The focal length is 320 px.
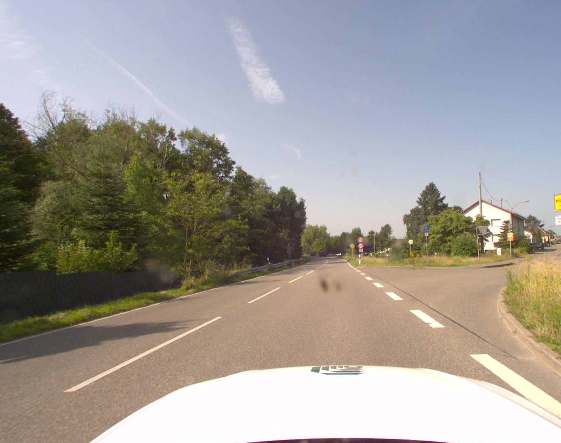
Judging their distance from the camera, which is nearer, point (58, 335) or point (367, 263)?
point (58, 335)

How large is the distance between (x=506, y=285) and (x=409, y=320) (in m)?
4.15

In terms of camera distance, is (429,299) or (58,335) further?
(429,299)

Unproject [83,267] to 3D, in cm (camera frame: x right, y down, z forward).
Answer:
(-723, 177, 1324)

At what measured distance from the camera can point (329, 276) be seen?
17313mm

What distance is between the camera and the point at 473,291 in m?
8.25

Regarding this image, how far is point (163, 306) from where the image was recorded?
34.0 ft

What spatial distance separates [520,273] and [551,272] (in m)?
0.58

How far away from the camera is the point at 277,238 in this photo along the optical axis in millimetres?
55348

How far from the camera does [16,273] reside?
1100cm

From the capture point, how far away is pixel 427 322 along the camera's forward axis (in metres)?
5.47

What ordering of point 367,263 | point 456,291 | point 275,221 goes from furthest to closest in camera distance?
point 275,221, point 367,263, point 456,291

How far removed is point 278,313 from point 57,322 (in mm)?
5139

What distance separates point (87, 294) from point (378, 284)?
441 inches

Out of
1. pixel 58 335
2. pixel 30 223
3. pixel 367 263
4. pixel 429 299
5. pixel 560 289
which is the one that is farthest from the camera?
pixel 367 263

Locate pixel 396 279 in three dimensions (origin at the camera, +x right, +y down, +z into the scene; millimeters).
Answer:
(5214, 2529, 13352)

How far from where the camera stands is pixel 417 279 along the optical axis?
12767 mm

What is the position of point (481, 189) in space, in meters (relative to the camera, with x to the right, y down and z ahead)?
(23.59, -3.83, 34.16)

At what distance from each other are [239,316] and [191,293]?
259 inches

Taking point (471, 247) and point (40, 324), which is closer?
point (40, 324)

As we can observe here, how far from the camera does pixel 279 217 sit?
65175mm

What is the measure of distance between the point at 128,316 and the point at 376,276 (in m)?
11.0

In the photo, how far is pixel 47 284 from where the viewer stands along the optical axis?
1191 cm
